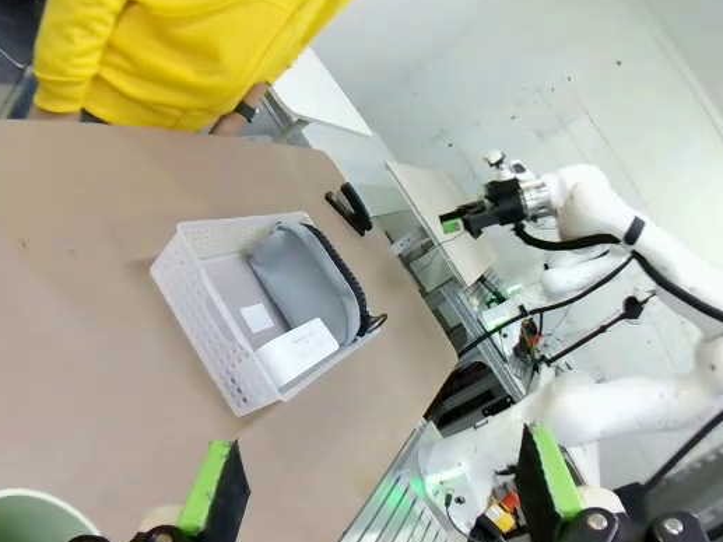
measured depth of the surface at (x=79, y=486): 0.333 meters
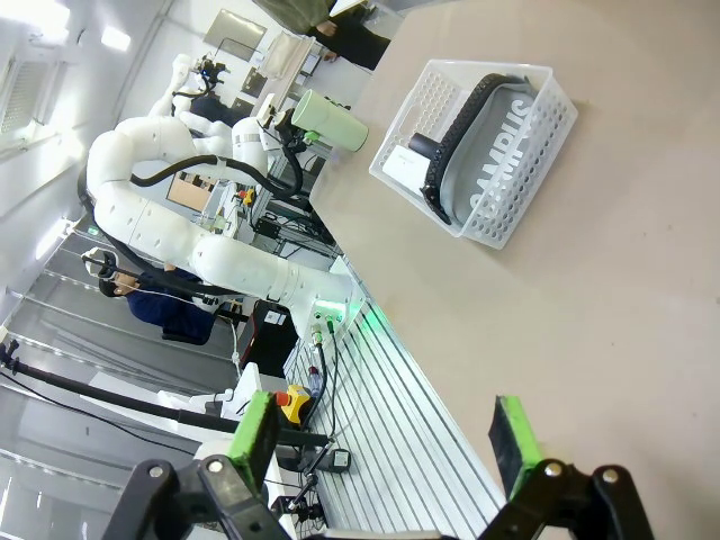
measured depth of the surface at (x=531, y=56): 0.495 meters
